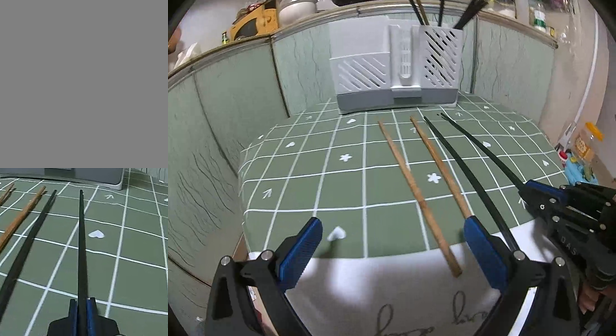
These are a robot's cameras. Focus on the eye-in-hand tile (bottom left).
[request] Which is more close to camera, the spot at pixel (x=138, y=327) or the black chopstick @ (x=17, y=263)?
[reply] the spot at pixel (x=138, y=327)
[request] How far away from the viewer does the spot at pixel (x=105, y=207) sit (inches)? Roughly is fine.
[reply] 9 in
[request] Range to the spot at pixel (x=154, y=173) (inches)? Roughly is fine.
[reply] 23 in
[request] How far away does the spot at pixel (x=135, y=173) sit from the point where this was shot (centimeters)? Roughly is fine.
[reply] 39 cm
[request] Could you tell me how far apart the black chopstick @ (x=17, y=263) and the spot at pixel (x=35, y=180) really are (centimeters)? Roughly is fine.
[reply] 21 cm
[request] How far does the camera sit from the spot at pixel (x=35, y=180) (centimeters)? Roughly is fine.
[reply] 31 cm
